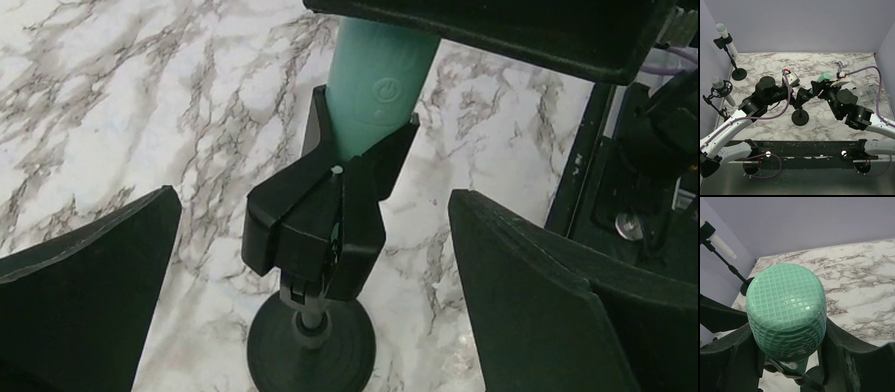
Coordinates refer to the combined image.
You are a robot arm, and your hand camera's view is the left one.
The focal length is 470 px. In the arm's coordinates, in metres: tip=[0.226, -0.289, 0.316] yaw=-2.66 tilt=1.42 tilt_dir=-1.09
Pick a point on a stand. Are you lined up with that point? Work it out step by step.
Stand: at (313, 215)
Where the gripper would land if lowered vertically: (316, 203)
Error right in the picture: about -0.001 m
Error up in the picture: about -0.008 m
Picture right, in the arm's axes = (cos(yaw), sin(yaw)) = (cos(-2.66), sin(-2.66)) = (-0.886, -0.463)
Picture up, in the arm's axes = (-sin(yaw), cos(yaw)) = (0.463, -0.886)
Move = error right * picture right + error up * picture up = -0.001 * (-0.886, -0.463) + (-0.008) * (0.463, -0.886) = (-0.003, 0.008) m
Target = tip + move = (0.226, -0.289) + (-0.003, 0.008) = (0.223, -0.281) m
Distance to move = sqrt((-0.003)^2 + 0.008^2) = 0.009 m
Lined up (within 0.02 m)? 0.009 < 0.02, so yes
